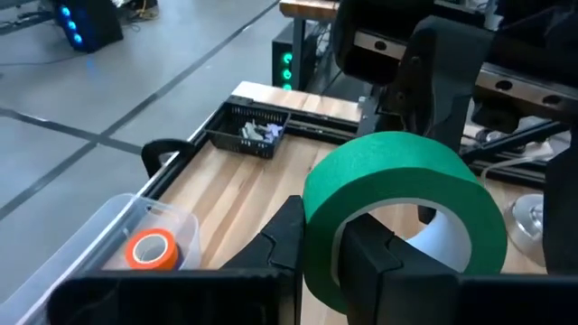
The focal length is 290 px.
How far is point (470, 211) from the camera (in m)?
0.075
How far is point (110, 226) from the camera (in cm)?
41.5
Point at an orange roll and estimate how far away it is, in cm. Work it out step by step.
Location: (151, 252)
Edges: (125, 249), (178, 249)
Size in the image = 178 − 125 = 53 px
Real size ≈ 6.7 cm
Depth = focal length × real size / size in the image = 290 × 6.7 / 53 = 36.7 cm
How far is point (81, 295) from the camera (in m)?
0.034
